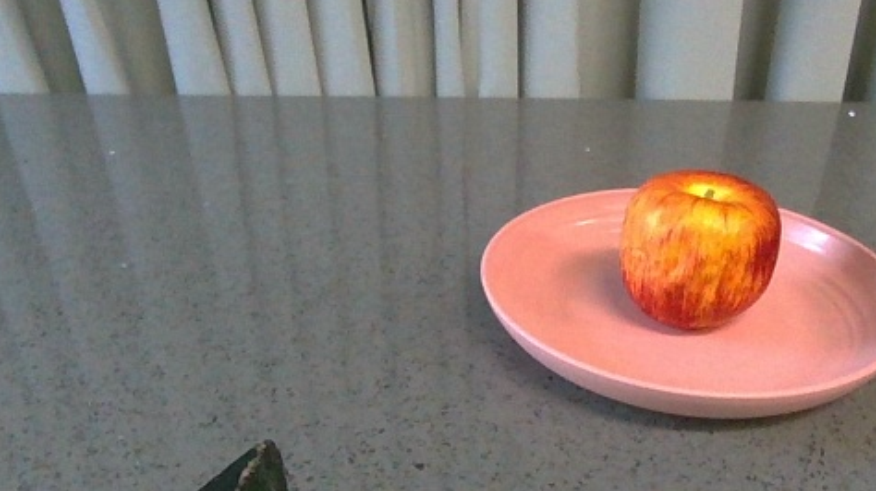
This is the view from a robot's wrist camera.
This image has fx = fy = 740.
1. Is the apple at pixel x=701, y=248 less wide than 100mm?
Yes
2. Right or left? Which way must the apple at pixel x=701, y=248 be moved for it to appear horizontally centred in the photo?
Left
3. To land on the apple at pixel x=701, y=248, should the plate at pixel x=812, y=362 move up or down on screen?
Up
